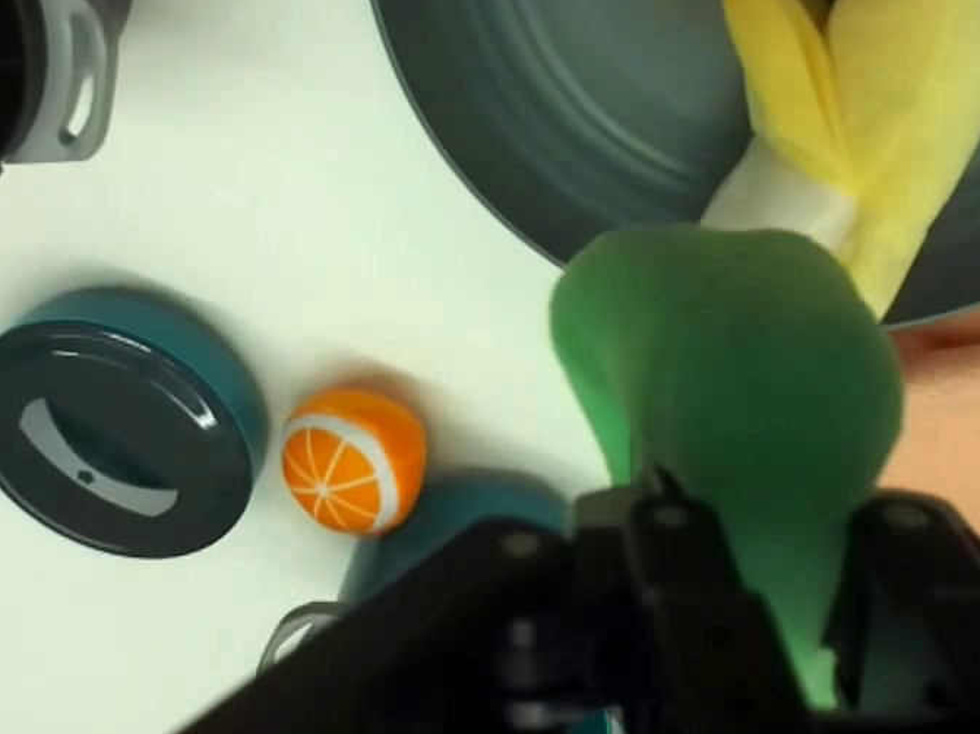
Query: Teleop here, how wide is the cut orange @ (351, 456) so I can set the jaws?
Result: Somewhere near 5.3 centimeters.
Query: What distance is the green fruit @ (727, 379) from the camera at?
Result: I'd say 15.4 centimeters.
Query: Roughly how far is the green fruit @ (727, 379) from the cut orange @ (351, 456) in the actual scene?
Result: About 25.2 centimeters.
Query: Tell me the distance from the viewpoint to the small pan @ (91, 453).
Result: Around 40.4 centimeters.
